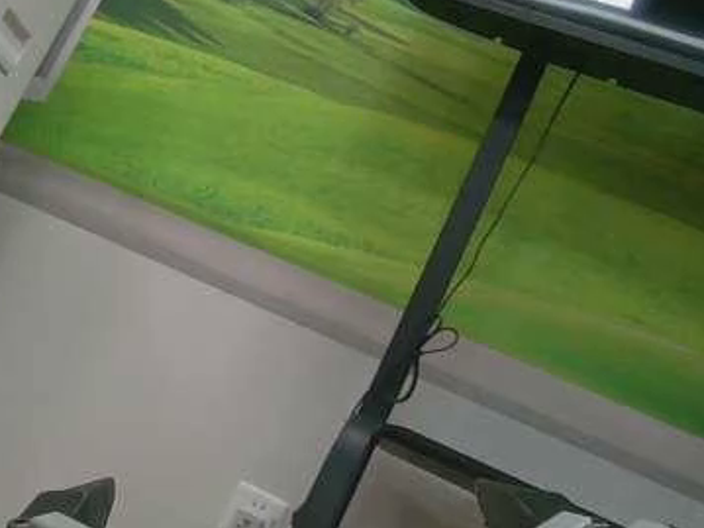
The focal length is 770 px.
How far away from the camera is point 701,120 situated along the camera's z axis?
1297mm

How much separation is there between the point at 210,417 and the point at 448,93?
2.166 feet

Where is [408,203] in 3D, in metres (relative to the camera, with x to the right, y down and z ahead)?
(0.088, -0.097, 1.273)

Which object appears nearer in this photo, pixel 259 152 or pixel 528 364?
pixel 528 364

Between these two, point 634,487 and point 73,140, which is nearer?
point 634,487

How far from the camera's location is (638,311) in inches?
47.88

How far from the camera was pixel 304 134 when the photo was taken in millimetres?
1311

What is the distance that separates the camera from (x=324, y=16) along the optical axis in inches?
53.98

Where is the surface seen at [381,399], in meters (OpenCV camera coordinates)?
(0.038, 0.186, 1.055)

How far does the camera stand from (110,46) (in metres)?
1.37

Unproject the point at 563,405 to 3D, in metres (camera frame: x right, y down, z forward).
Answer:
(0.313, 0.213, 1.179)

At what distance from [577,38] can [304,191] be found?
0.46m

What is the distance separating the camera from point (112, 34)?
137.5 cm

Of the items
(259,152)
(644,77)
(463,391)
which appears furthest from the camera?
(259,152)

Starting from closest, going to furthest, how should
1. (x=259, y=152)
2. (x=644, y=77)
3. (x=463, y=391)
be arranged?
(x=644, y=77) < (x=463, y=391) < (x=259, y=152)

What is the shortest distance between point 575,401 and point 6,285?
93.7 cm

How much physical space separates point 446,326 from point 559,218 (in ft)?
0.82

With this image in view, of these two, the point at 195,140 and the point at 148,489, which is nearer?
the point at 148,489

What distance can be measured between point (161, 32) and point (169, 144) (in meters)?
0.22

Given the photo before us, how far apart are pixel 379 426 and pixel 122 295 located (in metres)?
0.52

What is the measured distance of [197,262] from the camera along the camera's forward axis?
49.36 inches

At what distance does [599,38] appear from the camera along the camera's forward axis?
106.1 centimetres

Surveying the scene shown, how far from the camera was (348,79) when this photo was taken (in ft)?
4.38
